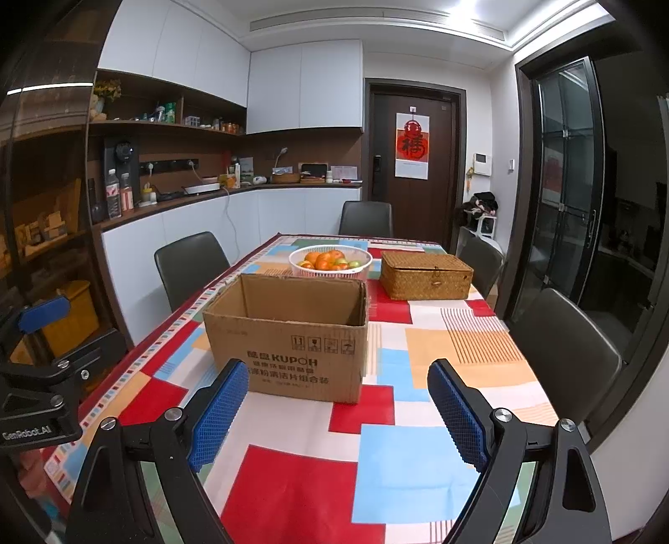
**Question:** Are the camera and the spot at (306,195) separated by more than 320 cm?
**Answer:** No.

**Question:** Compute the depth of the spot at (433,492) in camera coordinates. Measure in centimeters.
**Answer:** 23.0 cm or so.

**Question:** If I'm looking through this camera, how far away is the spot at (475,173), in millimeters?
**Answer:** Maybe 2032 mm.

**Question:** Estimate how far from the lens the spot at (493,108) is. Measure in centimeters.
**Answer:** Maybe 168.2 cm.

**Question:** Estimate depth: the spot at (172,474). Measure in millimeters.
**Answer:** It's roughly 46 mm from the lens.

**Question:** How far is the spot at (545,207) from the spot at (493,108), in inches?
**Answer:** ~47.5 in

